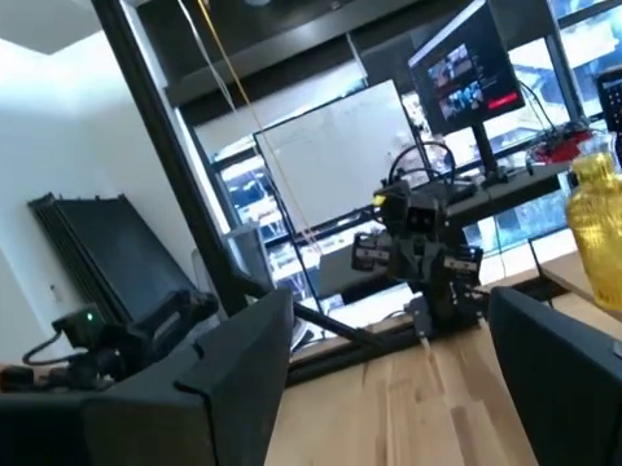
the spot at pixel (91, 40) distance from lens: 3710 millimeters
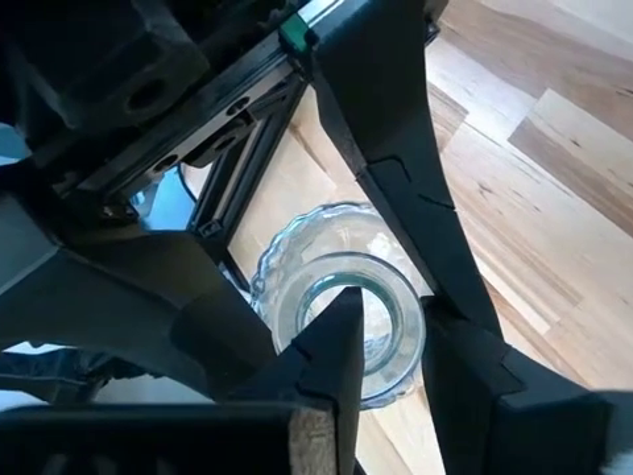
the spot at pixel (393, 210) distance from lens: 85 millimeters
